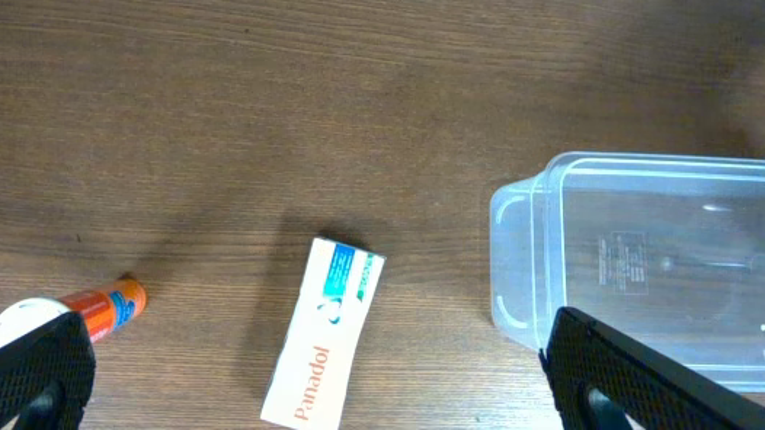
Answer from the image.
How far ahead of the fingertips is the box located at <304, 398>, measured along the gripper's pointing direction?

approx. 134 millimetres

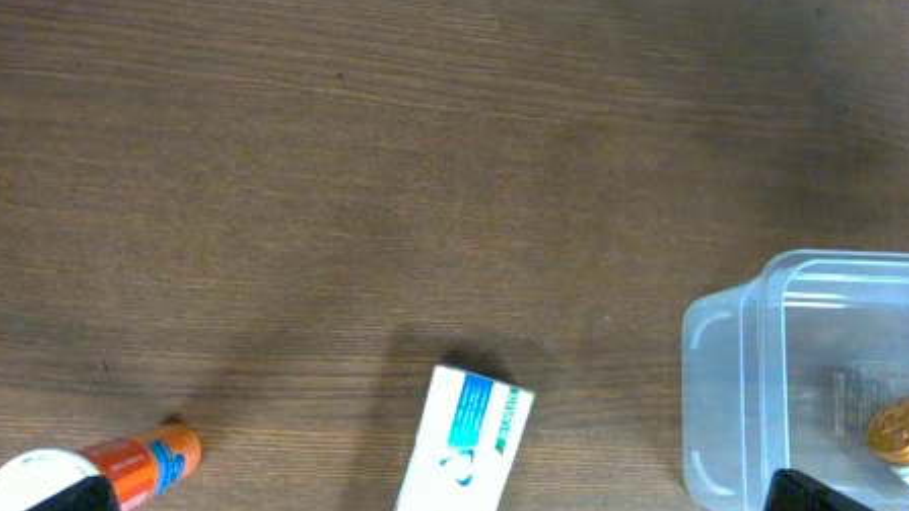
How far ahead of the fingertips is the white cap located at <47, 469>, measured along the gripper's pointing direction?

approx. 76 millimetres

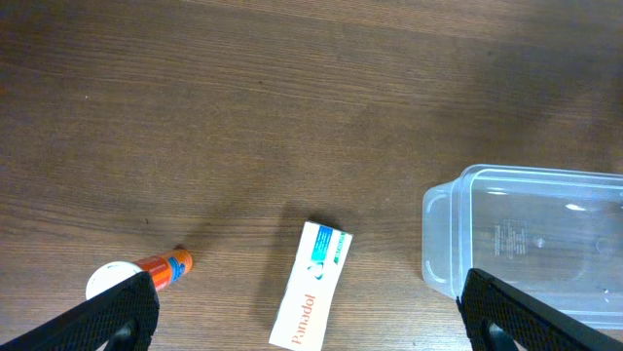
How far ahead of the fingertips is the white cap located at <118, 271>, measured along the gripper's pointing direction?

approx. 75 millimetres

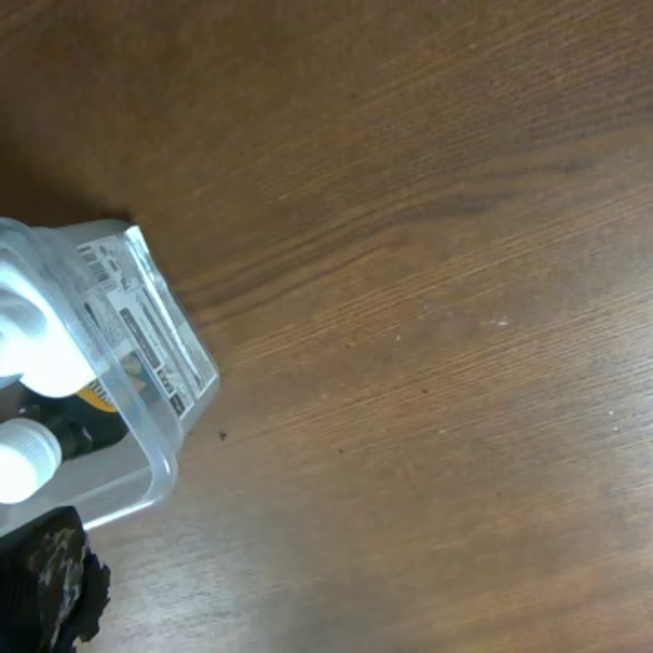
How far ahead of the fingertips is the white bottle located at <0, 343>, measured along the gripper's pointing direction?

approx. 114 millimetres

